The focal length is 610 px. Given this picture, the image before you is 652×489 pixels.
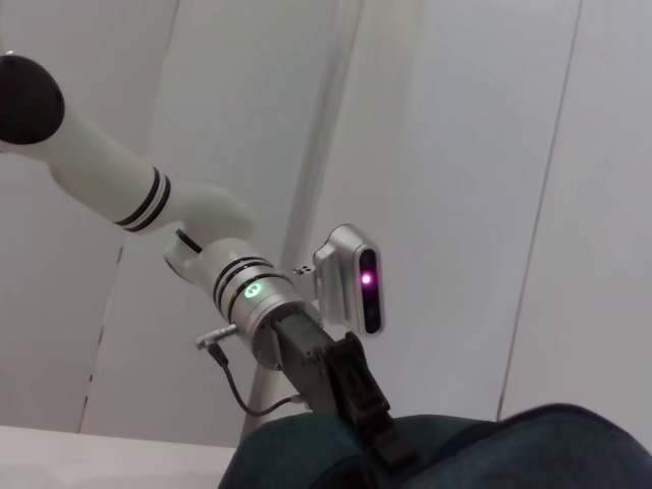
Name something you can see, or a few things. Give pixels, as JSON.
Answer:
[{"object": "bag", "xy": [530, 452]}]

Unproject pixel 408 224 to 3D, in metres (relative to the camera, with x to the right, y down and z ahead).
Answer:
(0.124, -0.036, 1.019)

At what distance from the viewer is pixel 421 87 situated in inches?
41.87

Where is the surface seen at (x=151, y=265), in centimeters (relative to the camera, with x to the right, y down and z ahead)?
(-46.0, 4.8, 156.5)

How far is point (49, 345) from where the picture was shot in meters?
1.520

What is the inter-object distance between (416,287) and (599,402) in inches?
14.32

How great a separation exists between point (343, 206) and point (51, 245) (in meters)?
0.743

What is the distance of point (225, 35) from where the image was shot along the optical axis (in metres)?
1.505

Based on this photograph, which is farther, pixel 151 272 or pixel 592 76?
pixel 151 272

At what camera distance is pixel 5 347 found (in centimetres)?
148.6

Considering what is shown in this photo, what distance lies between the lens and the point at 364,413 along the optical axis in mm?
401

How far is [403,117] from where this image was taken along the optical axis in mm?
1096

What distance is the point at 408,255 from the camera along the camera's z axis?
100.1cm

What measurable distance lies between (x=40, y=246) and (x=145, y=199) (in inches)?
42.88

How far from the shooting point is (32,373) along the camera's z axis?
151.3 centimetres

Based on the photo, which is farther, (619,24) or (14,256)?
(14,256)

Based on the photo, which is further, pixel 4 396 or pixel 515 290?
pixel 4 396

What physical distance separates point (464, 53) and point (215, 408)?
1.122 metres
